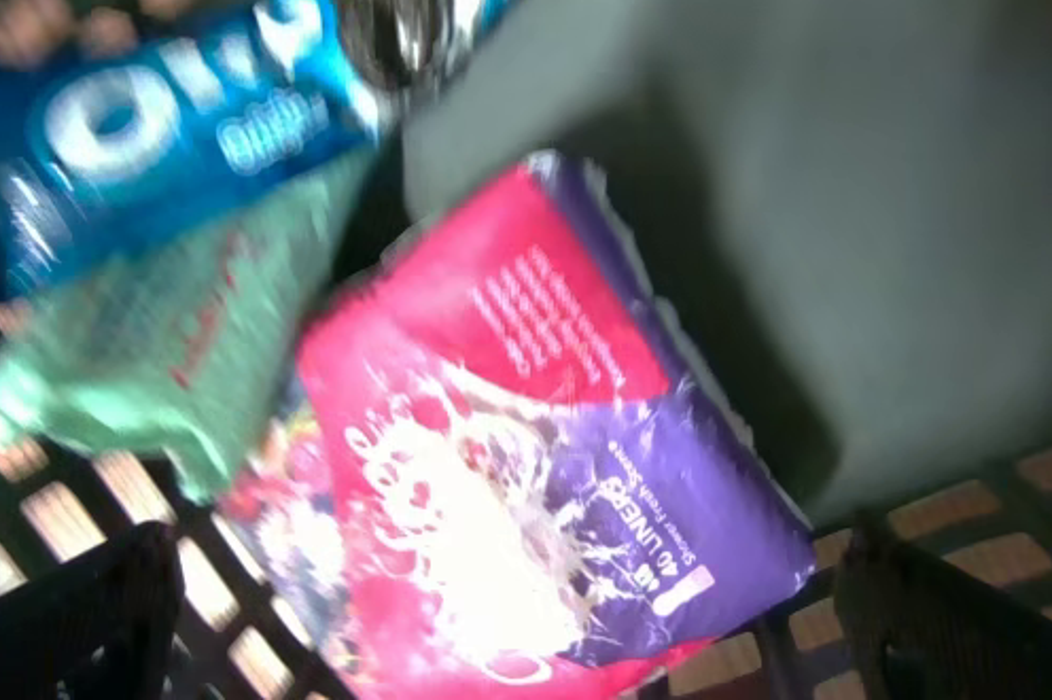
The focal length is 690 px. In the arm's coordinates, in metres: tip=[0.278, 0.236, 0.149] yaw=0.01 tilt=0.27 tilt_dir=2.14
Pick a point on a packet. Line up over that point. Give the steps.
Packet: at (138, 370)
Where the gripper would land: (543, 402)
Gap right in the picture ≈ -0.105 m
Gap up in the picture ≈ 0.001 m
Picture right, in the arm's axes = (cos(yaw), sin(yaw)) = (cos(0.01), sin(0.01)) = (1.000, 0.010)
Picture up, in the arm's axes = (-sin(yaw), cos(yaw)) = (-0.010, 1.000)
Move = gap right × picture right + gap up × picture up = -0.105 × (1.000, 0.010) + 0.001 × (-0.010, 1.000) = (-0.105, 0.000) m
Goal = tip + move = (0.278, 0.236) + (-0.105, 0.000) = (0.173, 0.236) m
Length of the move = √((-0.105)² + 0.000²) = 0.105 m
Lined up before moving (within 0.02 m)? 0.105 ≥ 0.02, so no
